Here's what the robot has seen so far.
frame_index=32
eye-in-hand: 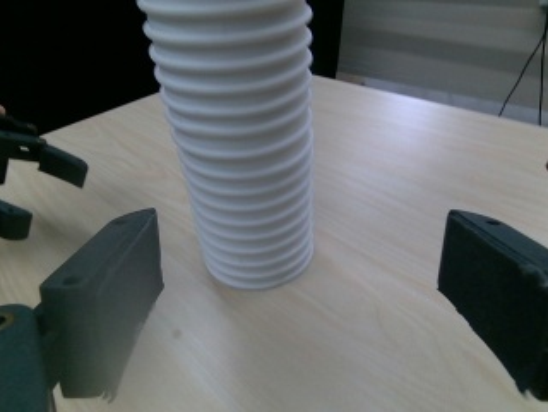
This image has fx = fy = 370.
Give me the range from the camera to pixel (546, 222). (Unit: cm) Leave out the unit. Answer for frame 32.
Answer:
30.5
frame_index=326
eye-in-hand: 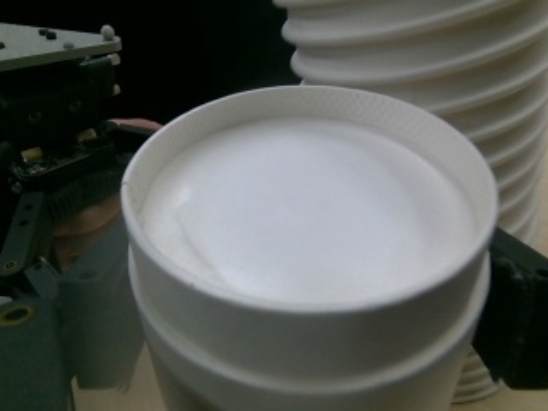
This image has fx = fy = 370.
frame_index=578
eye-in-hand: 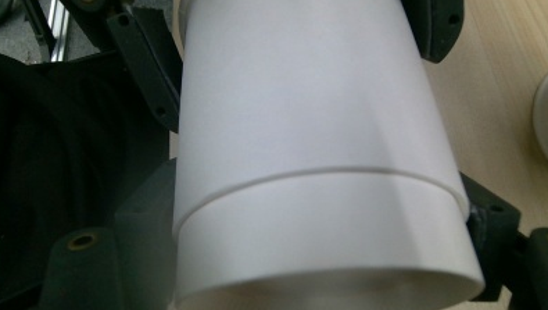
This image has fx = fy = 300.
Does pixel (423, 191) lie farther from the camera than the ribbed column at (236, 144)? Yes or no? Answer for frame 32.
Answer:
yes
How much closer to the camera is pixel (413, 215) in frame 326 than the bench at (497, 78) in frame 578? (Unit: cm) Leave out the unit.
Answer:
9.6
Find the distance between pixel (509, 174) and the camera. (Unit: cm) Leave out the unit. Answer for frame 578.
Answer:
14.8
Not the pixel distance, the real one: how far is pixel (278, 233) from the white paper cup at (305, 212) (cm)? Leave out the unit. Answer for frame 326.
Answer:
0.7
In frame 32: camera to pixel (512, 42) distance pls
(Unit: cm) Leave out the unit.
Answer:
132.8
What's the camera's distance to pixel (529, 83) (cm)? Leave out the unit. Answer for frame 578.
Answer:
16.1
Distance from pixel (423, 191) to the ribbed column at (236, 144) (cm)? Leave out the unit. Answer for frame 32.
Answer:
21.8
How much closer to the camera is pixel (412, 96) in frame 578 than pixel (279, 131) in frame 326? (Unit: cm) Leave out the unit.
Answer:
2.7
